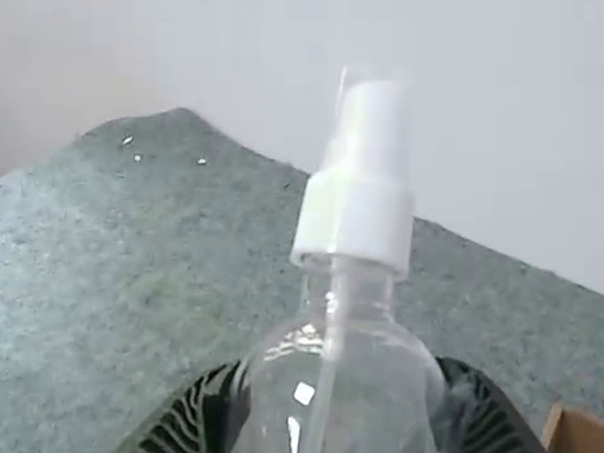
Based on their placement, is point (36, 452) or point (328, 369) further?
point (36, 452)

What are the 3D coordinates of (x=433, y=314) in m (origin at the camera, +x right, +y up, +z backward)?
(0.095, -0.064, -0.427)

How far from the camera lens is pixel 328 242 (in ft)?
0.35

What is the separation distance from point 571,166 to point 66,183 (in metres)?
0.43

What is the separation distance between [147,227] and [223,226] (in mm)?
61

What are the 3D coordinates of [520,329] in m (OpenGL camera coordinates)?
(0.154, -0.073, -0.412)

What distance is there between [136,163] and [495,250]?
337 mm

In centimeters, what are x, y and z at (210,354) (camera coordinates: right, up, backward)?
(-5.9, -8.4, -39.7)

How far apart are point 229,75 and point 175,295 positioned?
0.881ft

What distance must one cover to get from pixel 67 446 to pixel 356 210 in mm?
311

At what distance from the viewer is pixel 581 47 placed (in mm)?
387

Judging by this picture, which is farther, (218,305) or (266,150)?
(266,150)

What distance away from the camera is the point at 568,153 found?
428 mm

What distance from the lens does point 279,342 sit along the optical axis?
4.58 inches

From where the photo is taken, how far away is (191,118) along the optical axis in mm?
652

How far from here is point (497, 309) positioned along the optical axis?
1.403ft

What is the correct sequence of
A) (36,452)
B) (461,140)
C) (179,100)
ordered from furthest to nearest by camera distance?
(179,100) → (461,140) → (36,452)

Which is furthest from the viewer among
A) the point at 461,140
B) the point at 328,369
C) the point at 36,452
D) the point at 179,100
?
the point at 179,100

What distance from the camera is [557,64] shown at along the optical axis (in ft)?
1.32

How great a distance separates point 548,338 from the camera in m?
0.40

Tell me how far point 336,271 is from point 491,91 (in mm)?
380

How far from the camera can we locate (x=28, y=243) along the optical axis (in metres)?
0.50

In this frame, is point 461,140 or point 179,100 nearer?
point 461,140
